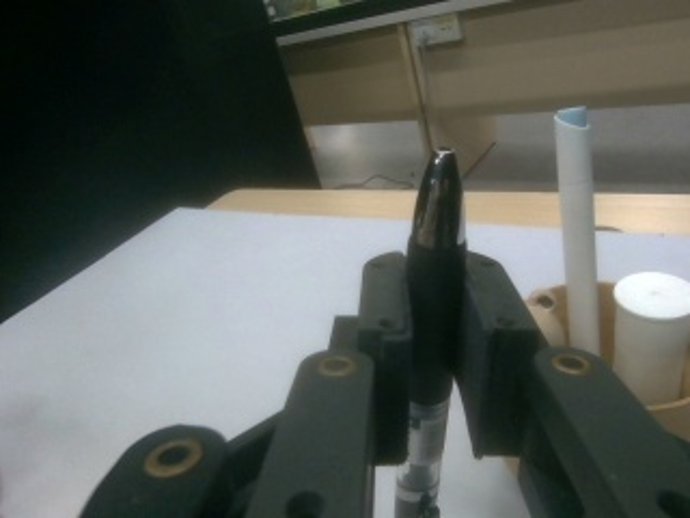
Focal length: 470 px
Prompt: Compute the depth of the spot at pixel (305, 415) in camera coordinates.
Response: In camera coordinates, the spot at pixel (305, 415) has a depth of 6 cm.

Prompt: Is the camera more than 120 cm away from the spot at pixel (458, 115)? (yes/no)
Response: yes

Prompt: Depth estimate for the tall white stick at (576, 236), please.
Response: From the viewpoint of this photo, the tall white stick at (576, 236) is 18 cm away.

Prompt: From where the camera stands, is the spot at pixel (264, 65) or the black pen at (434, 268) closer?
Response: Of the spot at pixel (264, 65) and the black pen at (434, 268), nearest the camera position is the black pen at (434, 268).

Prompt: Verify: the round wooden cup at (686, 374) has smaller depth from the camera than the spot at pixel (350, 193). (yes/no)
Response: yes

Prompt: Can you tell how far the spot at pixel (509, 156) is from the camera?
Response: In camera coordinates, the spot at pixel (509, 156) has a depth of 205 cm.

